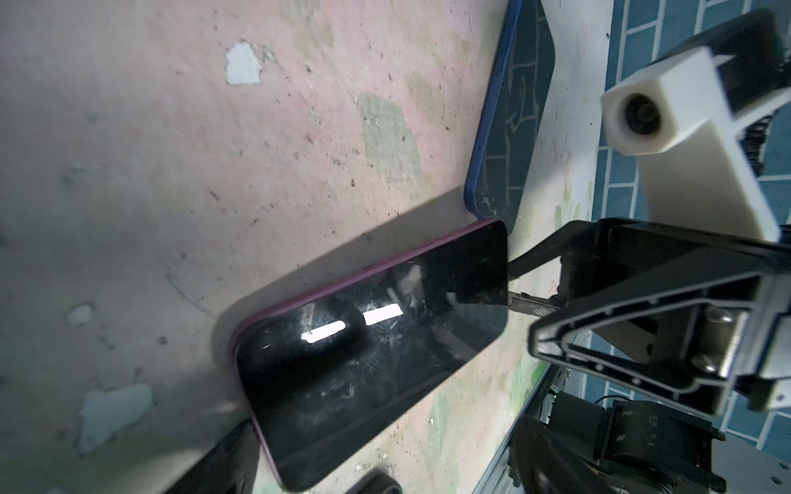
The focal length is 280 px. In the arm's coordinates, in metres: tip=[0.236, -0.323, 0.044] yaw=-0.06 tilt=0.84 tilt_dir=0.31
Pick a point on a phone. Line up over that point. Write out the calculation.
Phone: at (364, 363)
Spot straight below the gripper: (339, 399)
Gap right in the picture ≈ 0.012 m
Gap up in the picture ≈ 0.010 m
Picture right, in the arm's axes = (cos(yaw), sin(yaw)) = (cos(-0.06), sin(-0.06)) = (0.998, -0.060)
Picture up, in the arm's axes = (-sin(yaw), cos(yaw)) = (0.060, 0.998)
Move = gap right × picture right + gap up × picture up = 0.012 × (0.998, -0.060) + 0.010 × (0.060, 0.998) = (0.013, 0.009) m
New position = tip + move = (0.236, -0.323) + (0.013, 0.009) = (0.249, -0.314) m
Distance to move = √(0.013² + 0.009²) = 0.016 m
Lined up before moving (within 0.02 m)? 0.016 < 0.02, so yes
